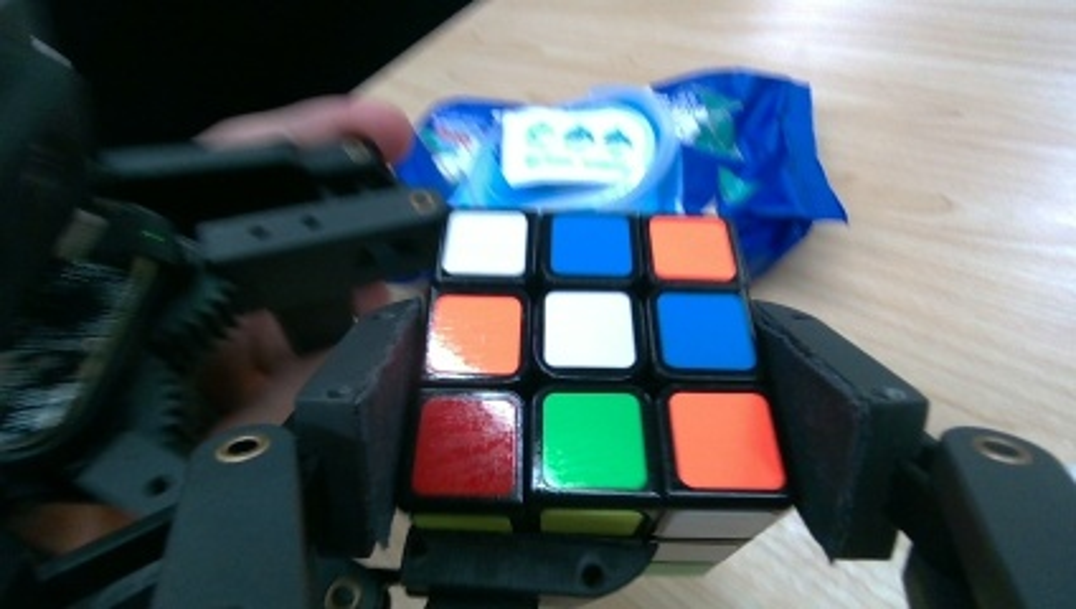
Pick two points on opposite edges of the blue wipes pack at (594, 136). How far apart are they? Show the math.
Real size ≈ 19.9 cm
Opposite edges: (446, 101), (834, 193)
Size in pixels = √((834 − 446)² + (193 − 101)²) = 399 px
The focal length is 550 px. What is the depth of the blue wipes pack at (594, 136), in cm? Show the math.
Distance = focal length × real size / size in pixels = 550 × 19.9 / 399 = 27.4 cm
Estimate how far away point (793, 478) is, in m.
0.080
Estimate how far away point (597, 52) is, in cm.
39.6
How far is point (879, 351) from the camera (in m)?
0.207
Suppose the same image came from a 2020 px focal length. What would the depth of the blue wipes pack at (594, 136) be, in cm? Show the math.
Distance = focal length × real size / size in pixels = 2020 × 19.9 / 399 = 100.7 cm
